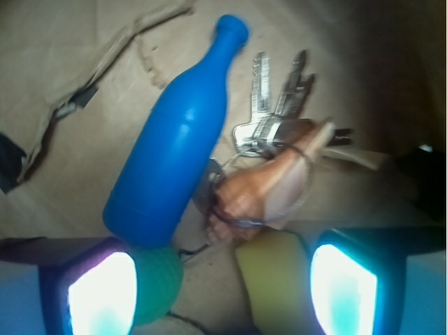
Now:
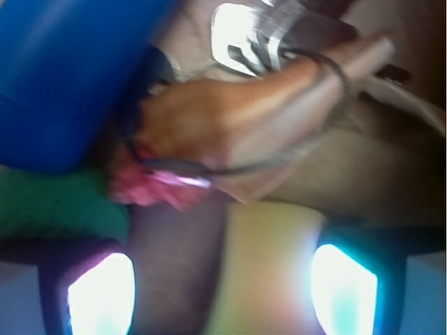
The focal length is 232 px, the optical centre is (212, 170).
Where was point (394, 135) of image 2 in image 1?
[352, 166]
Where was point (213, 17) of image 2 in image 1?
[233, 133]
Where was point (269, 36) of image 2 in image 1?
[266, 138]
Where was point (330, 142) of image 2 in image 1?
[315, 180]
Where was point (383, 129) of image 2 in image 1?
[344, 165]
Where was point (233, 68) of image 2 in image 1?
[250, 155]
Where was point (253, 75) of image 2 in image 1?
[263, 158]
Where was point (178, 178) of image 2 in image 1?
[247, 225]
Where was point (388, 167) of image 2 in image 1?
[355, 184]
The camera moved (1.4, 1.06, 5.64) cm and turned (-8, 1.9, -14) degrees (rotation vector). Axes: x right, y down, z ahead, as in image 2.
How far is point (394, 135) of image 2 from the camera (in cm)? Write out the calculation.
Match in image 1: (352, 166)
Lens distortion: too large to triangulate
Estimated depth ≈ 7.4 cm
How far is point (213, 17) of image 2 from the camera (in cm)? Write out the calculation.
Match in image 1: (233, 133)
Lens distortion: too large to triangulate
Estimated depth ≈ 6.5 cm
